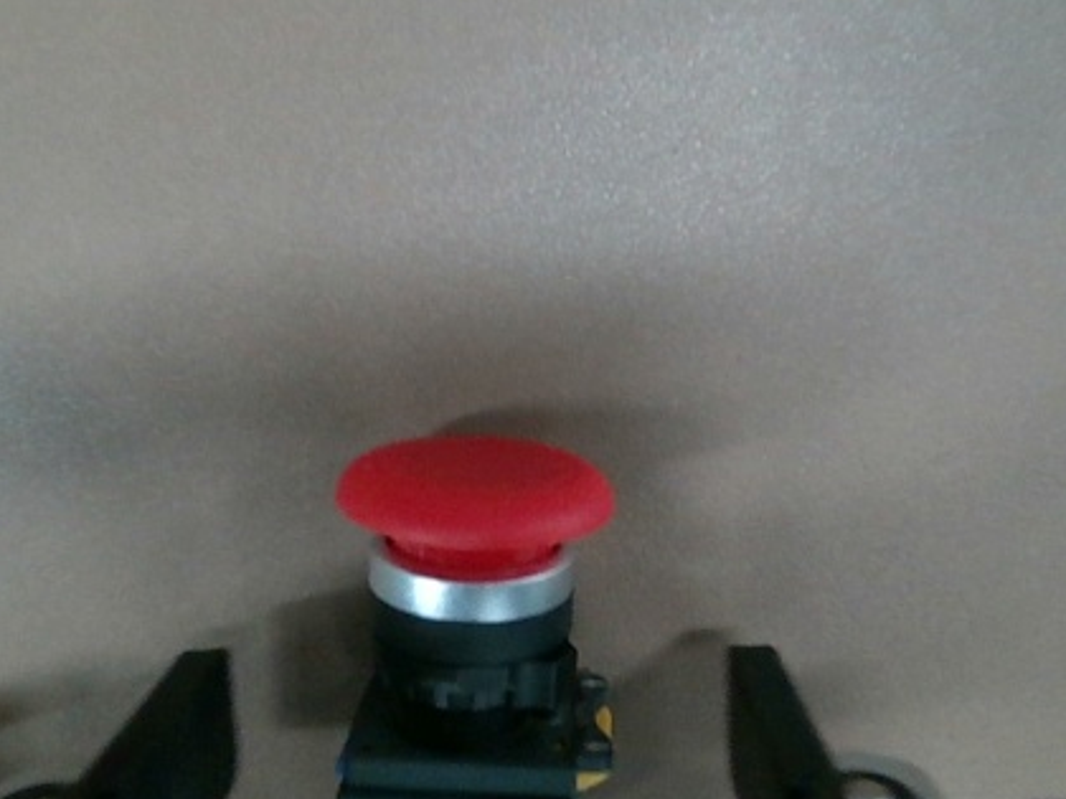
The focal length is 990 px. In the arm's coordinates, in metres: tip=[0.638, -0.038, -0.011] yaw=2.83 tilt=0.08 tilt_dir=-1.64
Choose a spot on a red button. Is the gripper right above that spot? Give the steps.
Red button: at (478, 493)
Where the gripper would land: (479, 678)
Error right in the picture ~ 0.002 m
Error up in the picture ~ 0.036 m
Picture right, in the arm's axes = (cos(yaw), sin(yaw)) = (cos(2.83), sin(2.83)) = (-0.952, 0.307)
Picture up, in the arm's axes = (-sin(yaw), cos(yaw)) = (-0.307, -0.952)
Move = error right * picture right + error up * picture up = 0.002 * (-0.952, 0.307) + 0.036 * (-0.307, -0.952) = (-0.013, -0.034) m
New position = tip + move = (0.638, -0.038) + (-0.013, -0.034) = (0.625, -0.072) m
Distance to move = sqrt((-0.013)**2 + (-0.034)**2) = 0.036 m
Lined up (within 0.02 m)? 0.036 >= 0.02, so no
